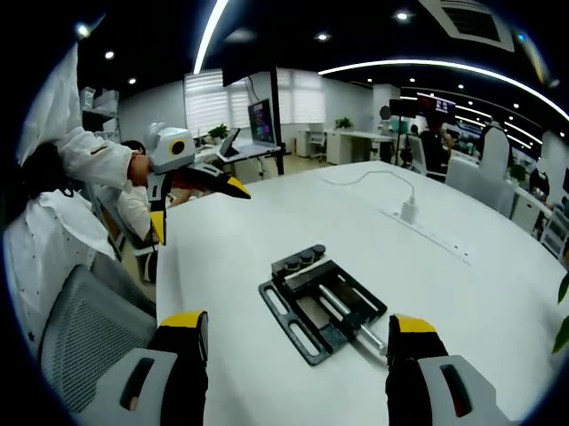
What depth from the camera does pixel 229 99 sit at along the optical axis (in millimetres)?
3542

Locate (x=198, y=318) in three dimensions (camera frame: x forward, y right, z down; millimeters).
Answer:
(91, -55, 54)

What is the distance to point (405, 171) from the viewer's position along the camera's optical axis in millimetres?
875

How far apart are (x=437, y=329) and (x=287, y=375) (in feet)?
0.720

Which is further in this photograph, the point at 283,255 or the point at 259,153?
the point at 259,153

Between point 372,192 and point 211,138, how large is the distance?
2.908 m

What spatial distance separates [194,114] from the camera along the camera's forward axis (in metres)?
3.290

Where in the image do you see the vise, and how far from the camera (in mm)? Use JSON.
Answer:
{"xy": [324, 303], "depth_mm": 231}

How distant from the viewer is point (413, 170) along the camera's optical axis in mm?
1879

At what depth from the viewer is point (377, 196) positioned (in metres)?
0.580

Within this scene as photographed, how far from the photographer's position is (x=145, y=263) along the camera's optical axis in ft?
2.434

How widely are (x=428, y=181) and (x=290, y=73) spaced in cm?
491.3

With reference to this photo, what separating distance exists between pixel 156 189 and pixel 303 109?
17.075 ft

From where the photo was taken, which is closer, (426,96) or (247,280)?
(247,280)

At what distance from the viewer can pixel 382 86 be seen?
415.6 centimetres

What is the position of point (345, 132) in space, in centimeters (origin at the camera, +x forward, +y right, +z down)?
(334.6, 104.7, -187.9)

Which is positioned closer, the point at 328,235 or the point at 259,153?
the point at 328,235

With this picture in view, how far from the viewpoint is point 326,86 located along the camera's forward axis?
14.129ft
